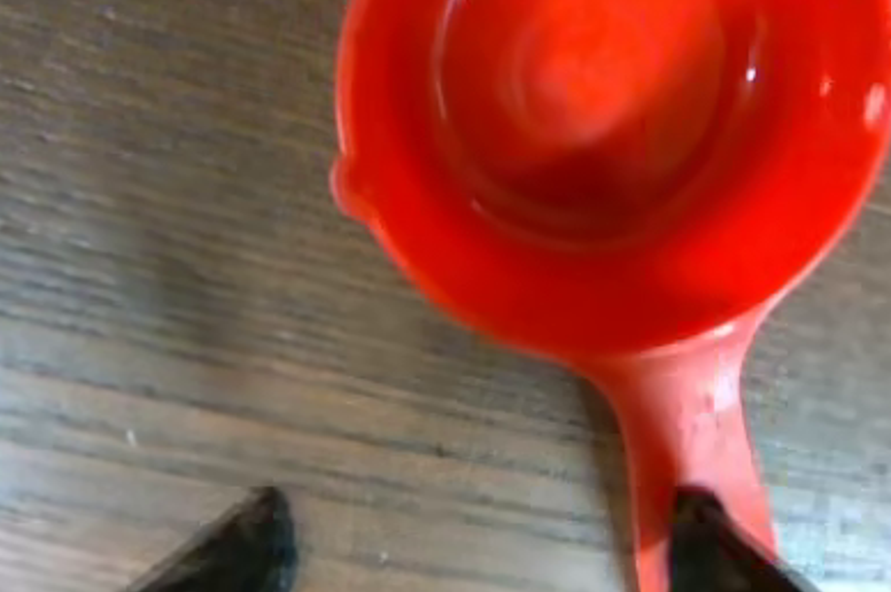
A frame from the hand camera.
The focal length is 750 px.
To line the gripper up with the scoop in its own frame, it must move 2.2in up.
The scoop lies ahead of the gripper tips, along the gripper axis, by 1.4in.
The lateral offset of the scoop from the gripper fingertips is 0.8in right.
